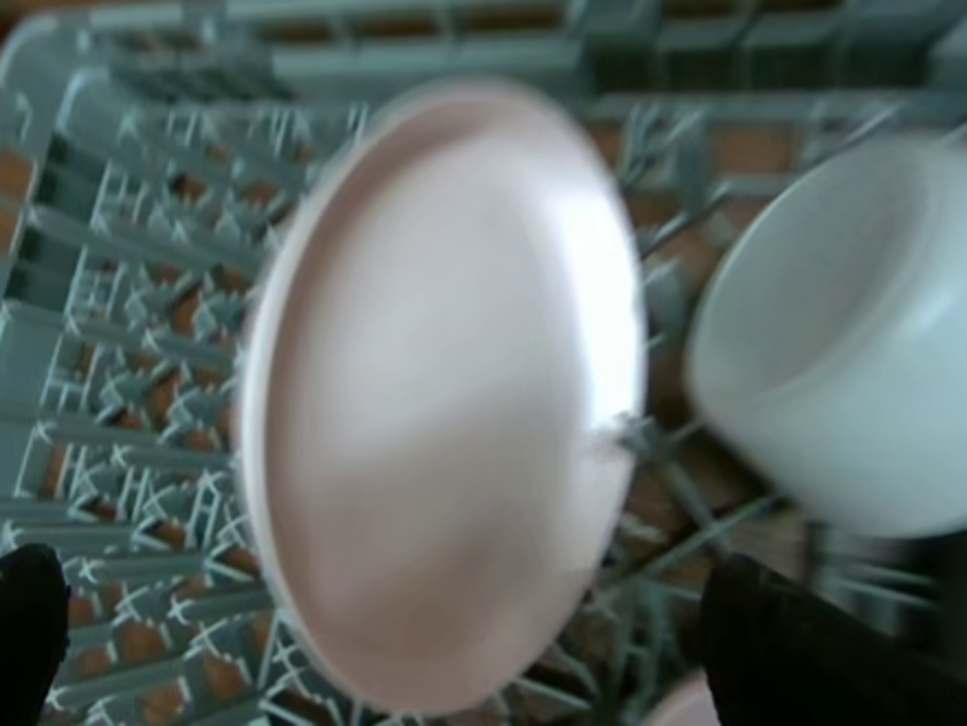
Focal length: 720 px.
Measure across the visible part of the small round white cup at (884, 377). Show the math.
Actual size ≈ 10.9 cm
Edges: (884, 139), (884, 535)
Size in pixels = 535 - 139 = 396 px
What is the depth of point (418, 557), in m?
0.224
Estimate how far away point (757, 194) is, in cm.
29.2
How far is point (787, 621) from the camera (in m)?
0.076
